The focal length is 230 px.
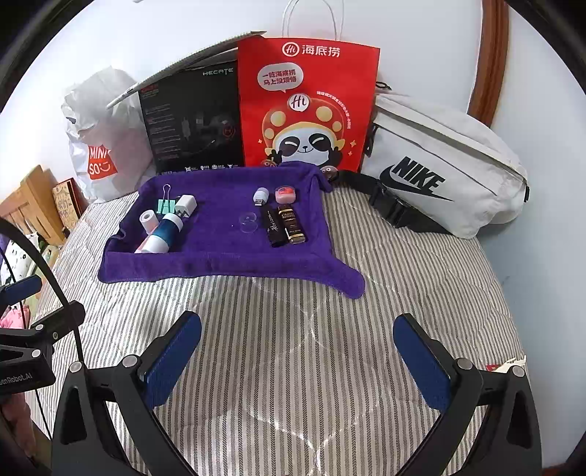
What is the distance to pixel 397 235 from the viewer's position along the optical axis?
34.7 cm

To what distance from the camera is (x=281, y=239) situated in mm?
309

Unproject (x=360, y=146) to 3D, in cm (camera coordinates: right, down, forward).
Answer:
(11.9, -19.4, 38.3)

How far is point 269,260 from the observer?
10.23 inches

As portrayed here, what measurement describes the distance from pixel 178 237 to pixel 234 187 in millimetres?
141

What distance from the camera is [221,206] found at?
1.197 ft

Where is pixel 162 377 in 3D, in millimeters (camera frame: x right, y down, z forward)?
(-52, 49, 64)

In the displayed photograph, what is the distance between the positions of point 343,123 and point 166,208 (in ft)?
1.13

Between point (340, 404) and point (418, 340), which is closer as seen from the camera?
point (418, 340)

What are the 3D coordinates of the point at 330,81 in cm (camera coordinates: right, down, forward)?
(5.4, -27.5, 29.2)

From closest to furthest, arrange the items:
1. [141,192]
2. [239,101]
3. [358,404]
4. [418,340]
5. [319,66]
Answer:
1. [418,340]
2. [358,404]
3. [319,66]
4. [239,101]
5. [141,192]

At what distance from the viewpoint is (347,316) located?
253 mm

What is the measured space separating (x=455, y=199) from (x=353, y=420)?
356 mm

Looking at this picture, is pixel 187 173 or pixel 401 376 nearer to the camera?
pixel 401 376

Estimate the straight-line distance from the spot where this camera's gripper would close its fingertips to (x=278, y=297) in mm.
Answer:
141

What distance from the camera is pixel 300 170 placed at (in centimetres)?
38.5

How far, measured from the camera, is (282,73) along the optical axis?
0.922 ft

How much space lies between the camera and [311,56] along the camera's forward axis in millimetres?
260

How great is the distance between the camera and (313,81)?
0.29 metres

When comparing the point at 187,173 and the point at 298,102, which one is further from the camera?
the point at 187,173

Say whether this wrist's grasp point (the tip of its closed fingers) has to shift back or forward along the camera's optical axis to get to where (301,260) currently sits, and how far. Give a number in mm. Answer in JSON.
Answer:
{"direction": "forward", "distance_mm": 132}

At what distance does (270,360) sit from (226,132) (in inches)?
15.26

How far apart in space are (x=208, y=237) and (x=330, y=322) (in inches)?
8.35

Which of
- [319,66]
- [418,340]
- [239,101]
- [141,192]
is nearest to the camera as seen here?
[418,340]

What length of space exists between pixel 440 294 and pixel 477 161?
0.728ft

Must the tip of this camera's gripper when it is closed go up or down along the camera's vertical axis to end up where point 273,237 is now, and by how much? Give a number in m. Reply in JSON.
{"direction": "up", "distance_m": 0.052}

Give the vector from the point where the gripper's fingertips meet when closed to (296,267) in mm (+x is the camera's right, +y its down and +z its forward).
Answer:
(-2, -15, 137)
